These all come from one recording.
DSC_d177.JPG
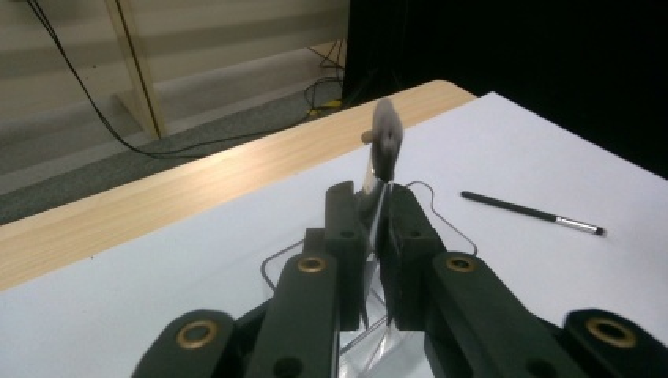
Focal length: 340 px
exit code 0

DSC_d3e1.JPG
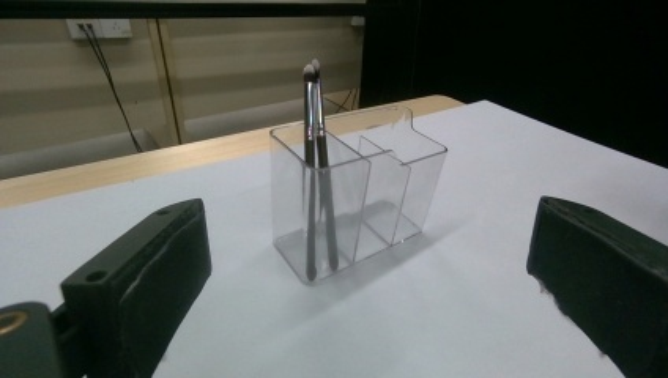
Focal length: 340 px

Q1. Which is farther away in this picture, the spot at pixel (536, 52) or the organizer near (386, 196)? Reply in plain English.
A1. It would be the spot at pixel (536, 52).

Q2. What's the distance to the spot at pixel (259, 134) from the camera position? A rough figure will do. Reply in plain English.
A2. The depth is 49 centimeters.

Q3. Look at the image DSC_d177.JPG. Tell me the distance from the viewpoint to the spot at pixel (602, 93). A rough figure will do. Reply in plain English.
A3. That's 87 centimeters.

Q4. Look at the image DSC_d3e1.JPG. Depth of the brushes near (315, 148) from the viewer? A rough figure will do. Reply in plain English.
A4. 25 centimeters from the camera.

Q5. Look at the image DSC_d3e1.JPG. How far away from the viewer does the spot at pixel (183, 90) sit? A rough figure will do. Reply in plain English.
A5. 136 centimeters.

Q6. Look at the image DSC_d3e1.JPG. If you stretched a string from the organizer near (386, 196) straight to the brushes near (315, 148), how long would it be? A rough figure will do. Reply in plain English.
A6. Around 6 centimeters, point to point.

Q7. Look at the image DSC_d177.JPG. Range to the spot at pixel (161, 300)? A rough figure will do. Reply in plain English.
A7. Its depth is about 26 centimeters.

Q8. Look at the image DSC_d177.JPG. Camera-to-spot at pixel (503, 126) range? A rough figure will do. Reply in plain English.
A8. 50 centimeters or so.

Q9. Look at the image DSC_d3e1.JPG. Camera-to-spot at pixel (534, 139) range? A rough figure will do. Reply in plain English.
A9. 51 centimeters or so.

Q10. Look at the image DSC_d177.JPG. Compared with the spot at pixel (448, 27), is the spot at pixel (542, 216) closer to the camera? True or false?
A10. true

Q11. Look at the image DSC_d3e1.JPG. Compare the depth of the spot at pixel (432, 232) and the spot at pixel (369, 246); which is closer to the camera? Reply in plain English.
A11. The spot at pixel (369, 246) is closer to the camera.

